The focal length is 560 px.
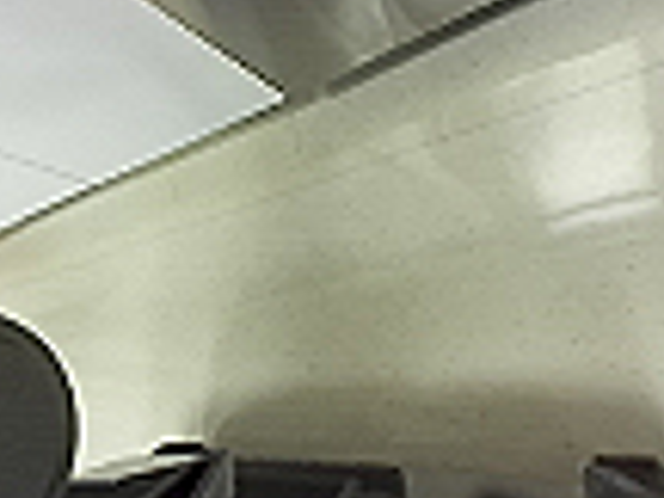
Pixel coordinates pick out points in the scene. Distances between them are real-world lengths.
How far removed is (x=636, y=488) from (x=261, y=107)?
0.661 m

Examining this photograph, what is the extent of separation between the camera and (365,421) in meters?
0.743

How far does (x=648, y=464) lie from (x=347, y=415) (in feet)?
1.243

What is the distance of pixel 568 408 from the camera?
0.612 metres

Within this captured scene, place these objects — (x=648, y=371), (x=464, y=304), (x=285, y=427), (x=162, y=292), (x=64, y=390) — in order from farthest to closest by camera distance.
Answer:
(x=162, y=292) > (x=285, y=427) > (x=464, y=304) > (x=648, y=371) > (x=64, y=390)

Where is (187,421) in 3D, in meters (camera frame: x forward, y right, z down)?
(0.919, -0.237, 0.283)

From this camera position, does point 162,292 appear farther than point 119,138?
Yes

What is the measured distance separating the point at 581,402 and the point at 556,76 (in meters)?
0.395

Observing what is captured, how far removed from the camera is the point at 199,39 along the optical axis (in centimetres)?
67.7

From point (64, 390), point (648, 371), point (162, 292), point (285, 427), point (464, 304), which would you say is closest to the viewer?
point (64, 390)

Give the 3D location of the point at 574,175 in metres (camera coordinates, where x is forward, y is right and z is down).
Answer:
(0.660, 0.292, -0.089)

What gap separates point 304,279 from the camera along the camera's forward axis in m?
0.844

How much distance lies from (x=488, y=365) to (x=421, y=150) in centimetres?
30.6

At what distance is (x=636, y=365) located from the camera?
58.5cm

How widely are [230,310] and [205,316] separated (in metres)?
0.059

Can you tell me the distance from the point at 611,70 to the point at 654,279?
0.256 meters

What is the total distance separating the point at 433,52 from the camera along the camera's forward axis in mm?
792

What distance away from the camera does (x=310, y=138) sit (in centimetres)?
89.4

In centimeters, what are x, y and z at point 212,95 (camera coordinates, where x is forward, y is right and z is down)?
(78.6, -17.1, -22.0)

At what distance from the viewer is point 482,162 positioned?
2.372ft

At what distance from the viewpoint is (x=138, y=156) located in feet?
3.103

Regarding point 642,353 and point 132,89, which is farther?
point 132,89

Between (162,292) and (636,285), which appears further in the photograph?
(162,292)
